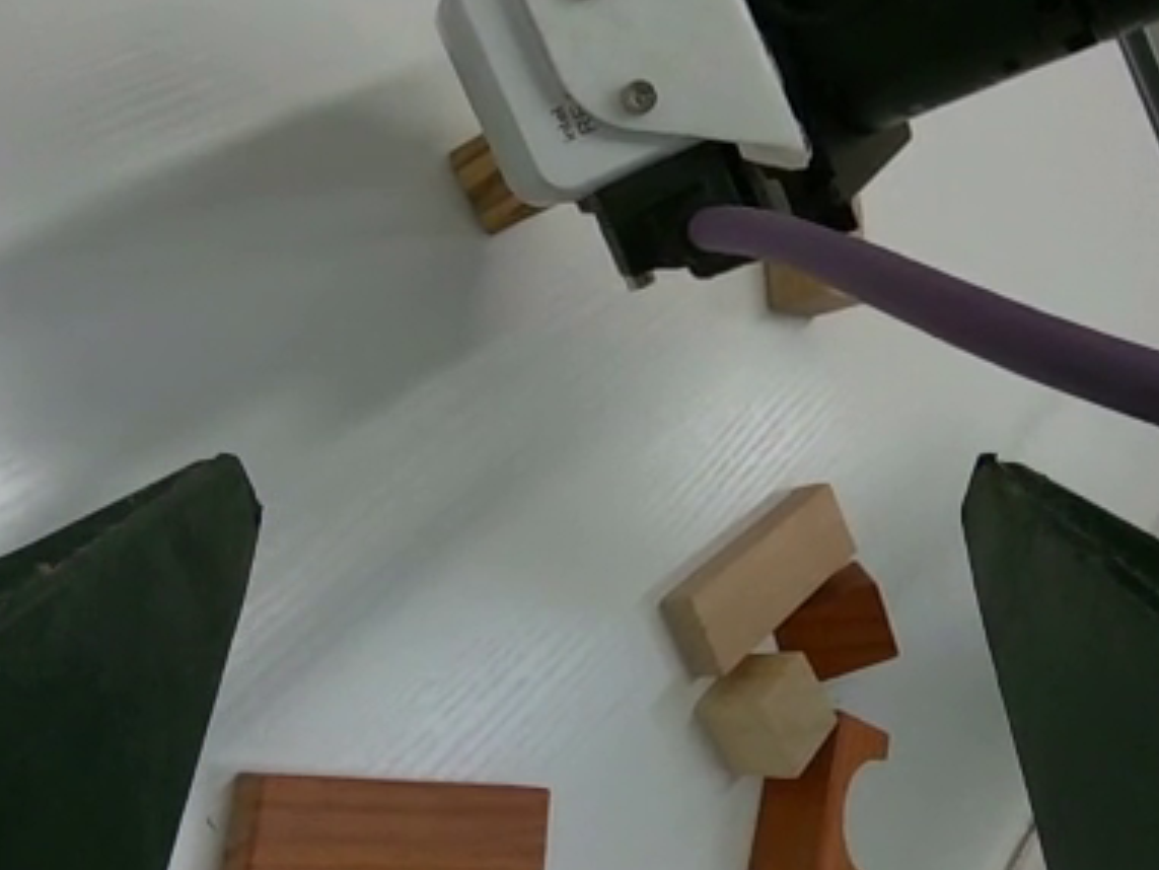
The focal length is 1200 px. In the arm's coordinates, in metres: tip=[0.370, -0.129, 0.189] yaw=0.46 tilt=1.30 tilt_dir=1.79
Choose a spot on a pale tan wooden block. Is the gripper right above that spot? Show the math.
Pale tan wooden block: at (798, 542)
Going straight down, the gripper lands at: (116, 617)
Error right in the image ≈ 0.234 m
Error up in the image ≈ 0.042 m
Image right, in the arm's axes = (cos(yaw), sin(yaw)) = (cos(0.46), sin(0.46)) = (0.896, 0.444)
Image up, in the arm's axes = (-sin(yaw), cos(yaw)) = (-0.444, 0.896)
Move = error right · image right + error up · image up = 0.234 · (0.896, 0.444) + 0.042 · (-0.444, 0.896) = (0.191, 0.142) m
New position = tip + move = (0.370, -0.129) + (0.191, 0.142) = (0.561, 0.013) m
Distance to move = √(0.191² + 0.142²) = 0.238 m
Lined up (within 0.02 m)? 0.238 ≥ 0.02, so no
